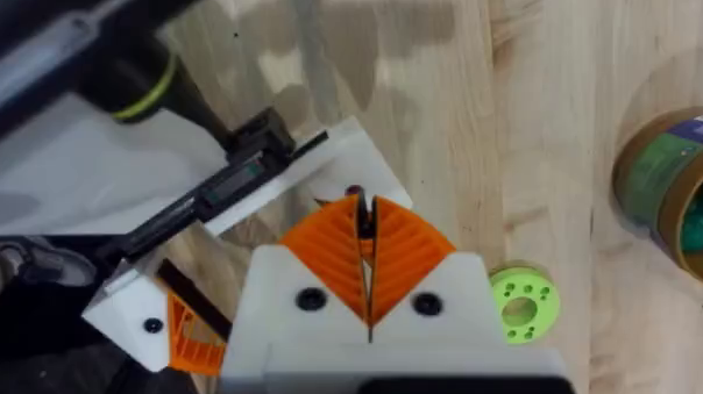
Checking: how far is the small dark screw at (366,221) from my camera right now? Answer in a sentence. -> The depth at the small dark screw at (366,221) is 18.3 centimeters.
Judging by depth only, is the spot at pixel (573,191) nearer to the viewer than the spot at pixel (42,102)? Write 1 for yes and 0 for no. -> 0
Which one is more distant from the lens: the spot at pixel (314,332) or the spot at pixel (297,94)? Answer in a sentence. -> For the spot at pixel (314,332) versus the spot at pixel (297,94), the deeper object is the spot at pixel (297,94).
